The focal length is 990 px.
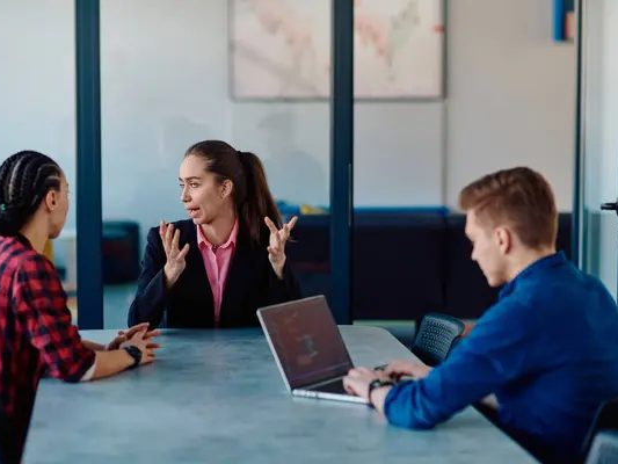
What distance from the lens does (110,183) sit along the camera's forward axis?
12.9 feet

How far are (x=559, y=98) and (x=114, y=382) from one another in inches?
191

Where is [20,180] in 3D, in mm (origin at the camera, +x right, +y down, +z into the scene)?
(-684, -122, 2341)

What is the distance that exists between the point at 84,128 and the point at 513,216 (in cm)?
228

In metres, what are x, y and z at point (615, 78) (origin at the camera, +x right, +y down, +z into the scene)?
(1.30, -0.65, 4.16)

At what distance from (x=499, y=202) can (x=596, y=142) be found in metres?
2.53

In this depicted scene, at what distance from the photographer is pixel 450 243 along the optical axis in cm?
570

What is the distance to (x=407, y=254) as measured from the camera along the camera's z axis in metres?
5.60

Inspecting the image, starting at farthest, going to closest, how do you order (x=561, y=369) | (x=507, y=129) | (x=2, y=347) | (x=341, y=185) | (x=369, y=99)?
(x=507, y=129) > (x=369, y=99) > (x=341, y=185) > (x=2, y=347) > (x=561, y=369)

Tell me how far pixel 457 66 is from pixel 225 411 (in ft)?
14.6

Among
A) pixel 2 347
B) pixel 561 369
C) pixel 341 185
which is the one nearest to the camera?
pixel 561 369

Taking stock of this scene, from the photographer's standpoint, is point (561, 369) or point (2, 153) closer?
point (561, 369)

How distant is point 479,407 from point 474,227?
0.48 m

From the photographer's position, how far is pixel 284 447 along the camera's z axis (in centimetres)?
174

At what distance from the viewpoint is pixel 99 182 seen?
12.7ft

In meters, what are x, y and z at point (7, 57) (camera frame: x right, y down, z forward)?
(-1.20, -0.70, 3.94)

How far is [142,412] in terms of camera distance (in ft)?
6.56

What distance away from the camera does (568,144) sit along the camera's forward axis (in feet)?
21.3

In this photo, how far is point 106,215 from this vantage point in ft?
12.9

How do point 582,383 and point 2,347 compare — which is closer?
point 582,383

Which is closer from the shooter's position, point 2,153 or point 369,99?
point 2,153

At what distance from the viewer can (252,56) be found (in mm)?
4253

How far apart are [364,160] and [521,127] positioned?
158 cm
